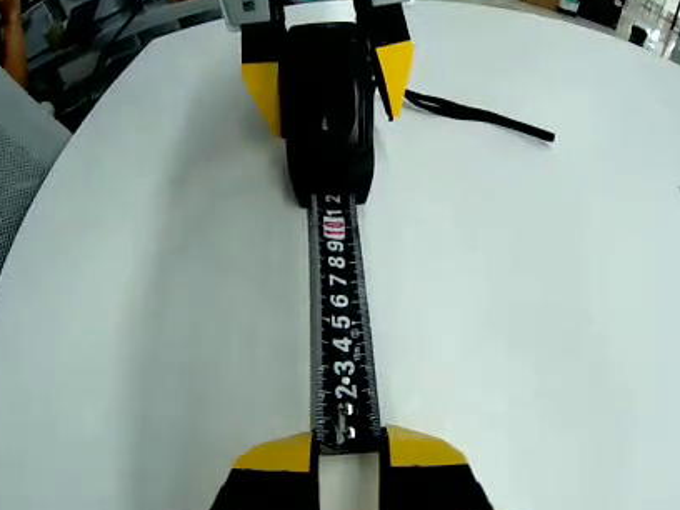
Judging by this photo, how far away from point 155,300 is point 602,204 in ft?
0.902

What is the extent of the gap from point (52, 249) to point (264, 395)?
19.3 centimetres

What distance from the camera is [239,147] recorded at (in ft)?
0.752

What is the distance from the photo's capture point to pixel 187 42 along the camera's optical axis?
0.394m

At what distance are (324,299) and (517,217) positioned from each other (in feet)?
0.390

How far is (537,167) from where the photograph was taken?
205 millimetres

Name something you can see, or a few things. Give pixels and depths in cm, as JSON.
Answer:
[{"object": "blade", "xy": [340, 339], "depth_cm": 13.5}, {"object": "case", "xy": [324, 89], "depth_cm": 14.9}]

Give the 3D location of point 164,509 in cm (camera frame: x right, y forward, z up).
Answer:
(-7.5, 10.5, -10.4)

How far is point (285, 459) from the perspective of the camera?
8.3 centimetres

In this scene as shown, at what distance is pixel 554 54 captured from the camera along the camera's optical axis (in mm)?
333

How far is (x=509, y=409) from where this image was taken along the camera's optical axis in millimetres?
124

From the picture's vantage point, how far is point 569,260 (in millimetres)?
162

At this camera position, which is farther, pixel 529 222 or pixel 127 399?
pixel 529 222

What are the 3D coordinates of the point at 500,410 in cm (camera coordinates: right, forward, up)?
(6.6, 12.4, -6.4)

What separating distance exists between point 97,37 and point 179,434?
4.064 feet

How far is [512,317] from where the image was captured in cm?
14.7

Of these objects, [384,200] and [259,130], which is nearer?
[384,200]
